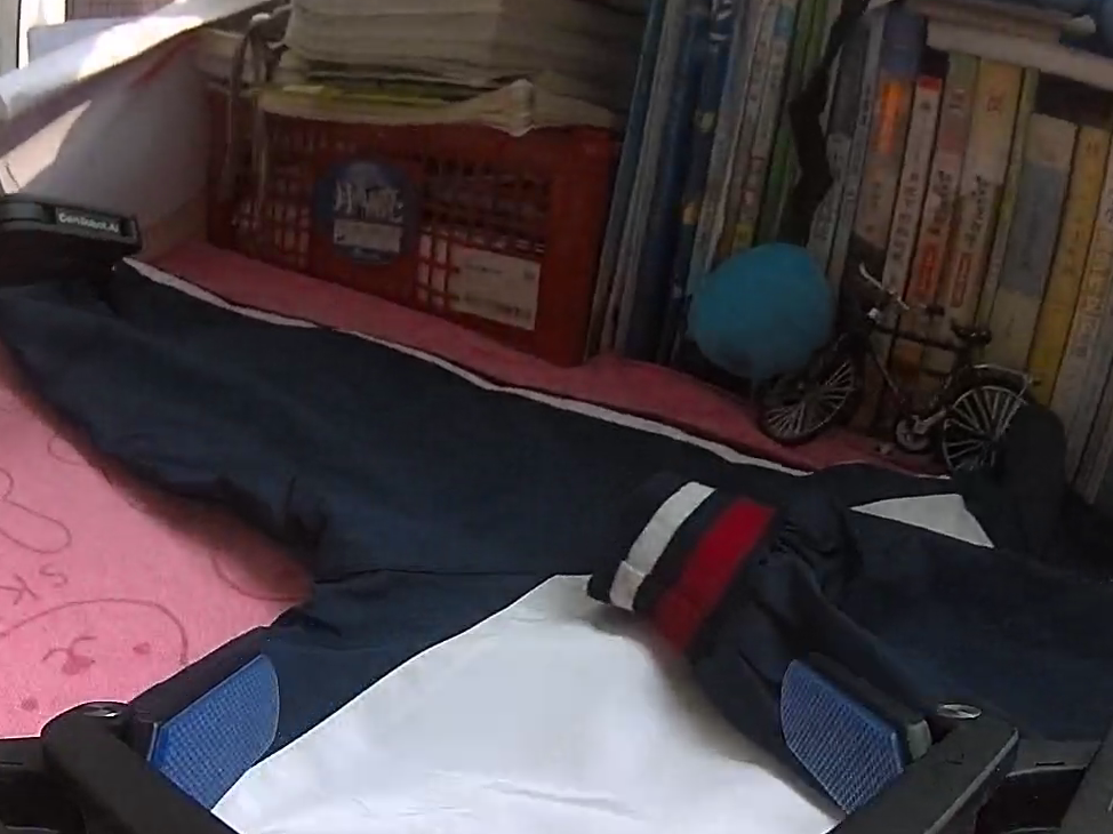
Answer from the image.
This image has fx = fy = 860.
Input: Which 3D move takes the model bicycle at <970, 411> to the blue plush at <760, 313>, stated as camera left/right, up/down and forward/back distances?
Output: Left 118 mm, up 49 mm, forward 6 mm.
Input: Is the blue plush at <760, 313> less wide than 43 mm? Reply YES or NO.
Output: NO.
